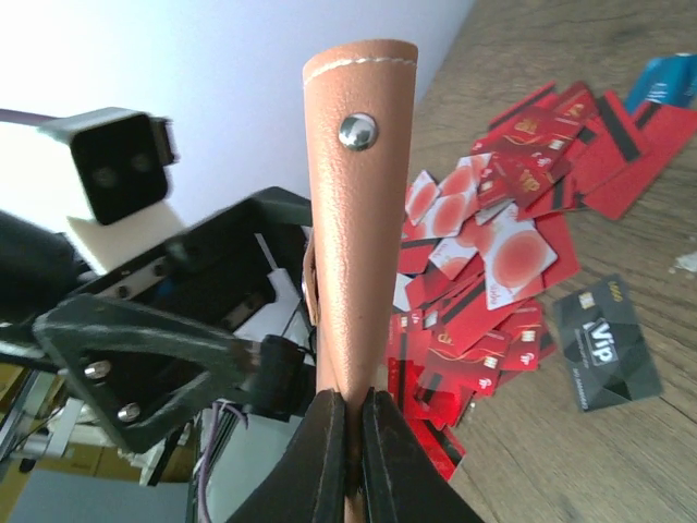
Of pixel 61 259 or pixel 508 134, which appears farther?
pixel 508 134

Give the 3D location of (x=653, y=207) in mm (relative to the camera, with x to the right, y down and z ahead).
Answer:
(210, -37, 287)

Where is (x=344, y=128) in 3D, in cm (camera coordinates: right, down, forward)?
(0.0, -2.5, 7.9)

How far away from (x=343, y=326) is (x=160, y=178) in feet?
0.505

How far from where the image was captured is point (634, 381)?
0.843 feet

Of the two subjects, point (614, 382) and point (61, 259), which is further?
point (614, 382)

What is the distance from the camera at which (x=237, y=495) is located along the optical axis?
72.3cm

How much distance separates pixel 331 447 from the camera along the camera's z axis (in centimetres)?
6.9

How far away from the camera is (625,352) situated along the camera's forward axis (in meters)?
0.268

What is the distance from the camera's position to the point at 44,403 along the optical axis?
80.7cm

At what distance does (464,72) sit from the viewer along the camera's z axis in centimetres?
59.2

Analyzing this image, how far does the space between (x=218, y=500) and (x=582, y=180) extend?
0.816 m

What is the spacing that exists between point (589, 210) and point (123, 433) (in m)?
0.341

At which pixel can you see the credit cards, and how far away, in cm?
[512, 251], 38.0 cm

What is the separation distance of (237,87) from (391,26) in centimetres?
27.0

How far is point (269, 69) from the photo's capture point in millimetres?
659

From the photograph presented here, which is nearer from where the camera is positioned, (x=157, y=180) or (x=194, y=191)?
(x=157, y=180)

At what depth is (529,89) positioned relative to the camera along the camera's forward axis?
0.450 metres
